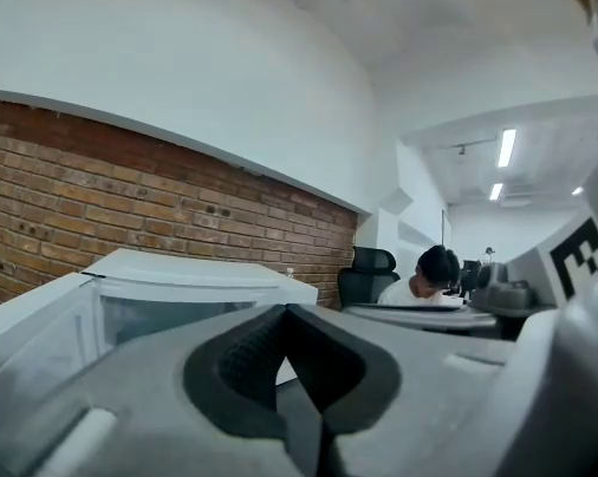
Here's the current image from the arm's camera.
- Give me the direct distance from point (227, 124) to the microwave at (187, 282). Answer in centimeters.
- Around 63.8 cm, point to point.
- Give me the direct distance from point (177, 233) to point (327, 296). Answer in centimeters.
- Around 102.0 cm, point to point.
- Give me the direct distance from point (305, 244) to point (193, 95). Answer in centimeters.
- Around 94.2 cm, point to point.
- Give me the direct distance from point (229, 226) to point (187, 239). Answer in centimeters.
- Around 19.6 cm, point to point.
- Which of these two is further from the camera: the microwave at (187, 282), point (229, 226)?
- Point (229, 226) is deeper.
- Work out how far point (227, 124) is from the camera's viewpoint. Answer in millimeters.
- I'd estimate 597 mm.
